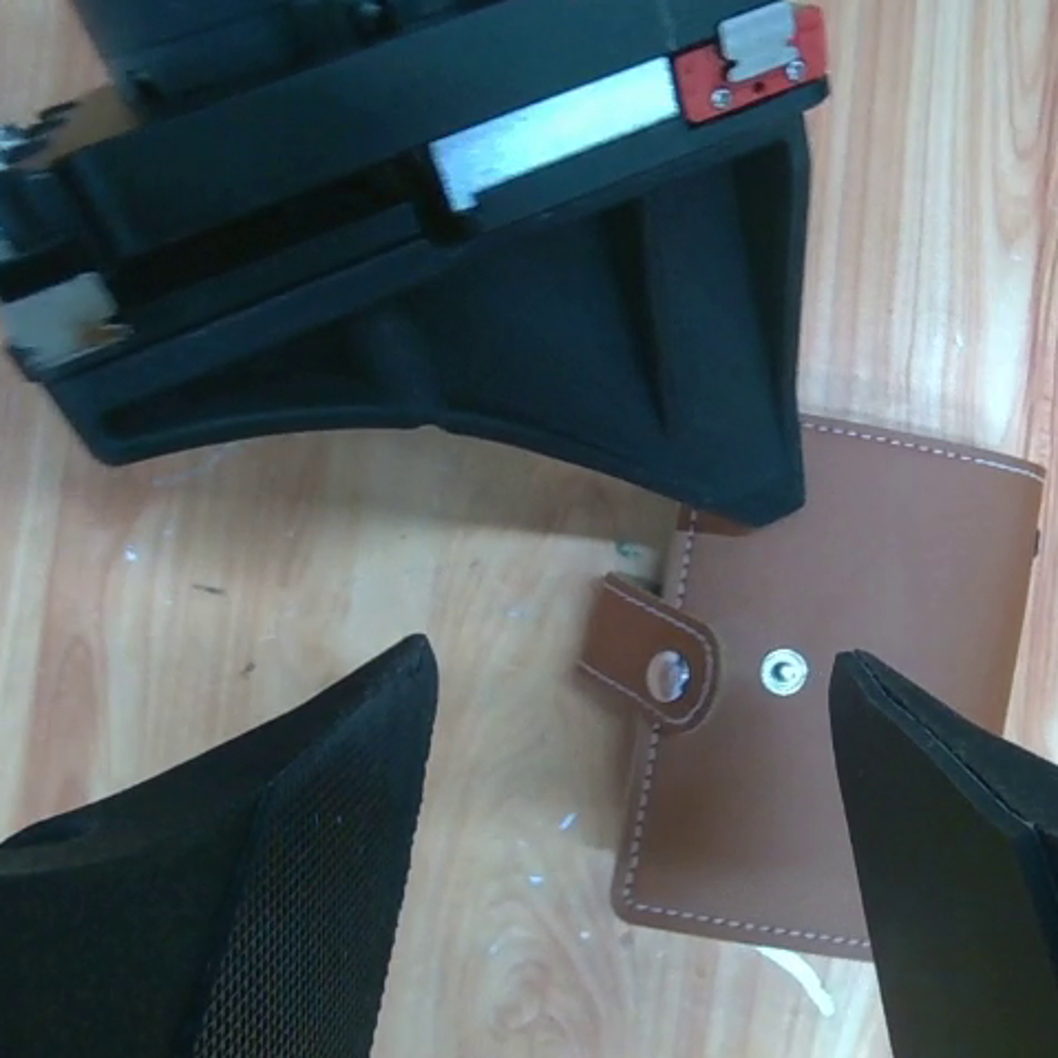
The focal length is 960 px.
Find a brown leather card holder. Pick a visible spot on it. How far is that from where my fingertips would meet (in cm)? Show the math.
Where the fingertips would meet: pixel (632, 658), depth ≈ 14.9 cm
Brown leather card holder: pixel (891, 573), depth ≈ 19.0 cm
Ahead = object depth - fingertip depth = 19.0 - 14.9 = 4.1 cm
Right of the fingertips ≈ 5.1 cm
Down from the fingertips ≈ -1.2 cm
Distance = √(ahead² + right² + down²) = √(4.1² + 5.1² + (-1.2)²) = 6.7 cm
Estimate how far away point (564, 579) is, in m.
0.20
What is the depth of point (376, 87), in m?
0.09
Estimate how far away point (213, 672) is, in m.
0.20
